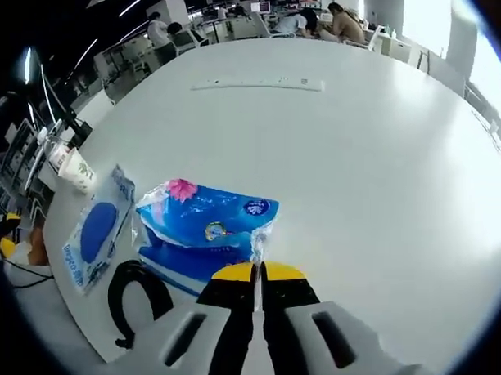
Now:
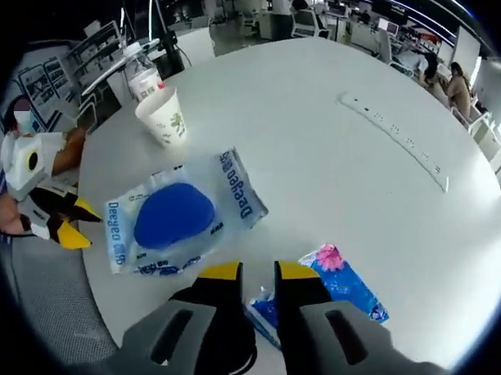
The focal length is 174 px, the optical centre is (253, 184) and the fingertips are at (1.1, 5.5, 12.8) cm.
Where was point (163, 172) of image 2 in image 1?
[86, 206]
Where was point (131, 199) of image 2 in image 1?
[75, 236]
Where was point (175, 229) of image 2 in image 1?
[99, 234]
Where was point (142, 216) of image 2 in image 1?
[82, 242]
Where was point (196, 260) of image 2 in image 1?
[113, 247]
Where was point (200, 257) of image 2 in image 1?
[114, 243]
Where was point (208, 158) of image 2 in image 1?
[109, 180]
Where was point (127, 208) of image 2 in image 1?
[74, 244]
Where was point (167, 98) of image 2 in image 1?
[72, 155]
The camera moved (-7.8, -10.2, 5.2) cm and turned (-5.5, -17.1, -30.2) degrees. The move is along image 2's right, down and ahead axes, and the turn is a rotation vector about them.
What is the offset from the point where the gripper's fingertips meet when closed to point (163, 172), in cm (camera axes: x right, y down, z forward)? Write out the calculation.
In image 1: (86, 206)
Lens distortion: too large to triangulate
Depth by eye ≈ 21.4 cm
Right of the camera ≈ -12.3 cm
Down from the camera ≈ -1.6 cm
From the fingertips = (right, down, depth) − fingertips = (-12.3, -1.6, 21.4) − (1.1, 5.5, 12.8) = (-13.4, -7.1, 8.6) cm
Between the fingers? no
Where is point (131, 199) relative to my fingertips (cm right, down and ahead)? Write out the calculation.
In image 1: (75, 236)
Lens distortion: too large to triangulate
Depth by eye ≈ 19.5 cm
Right of the camera ≈ -16.8 cm
Down from the camera ≈ 2.2 cm
From the fingertips = (right, down, depth) − fingertips = (-16.8, 2.2, 19.5) − (1.1, 5.5, 12.8) = (-17.9, -3.3, 6.7) cm
Between the fingers? no
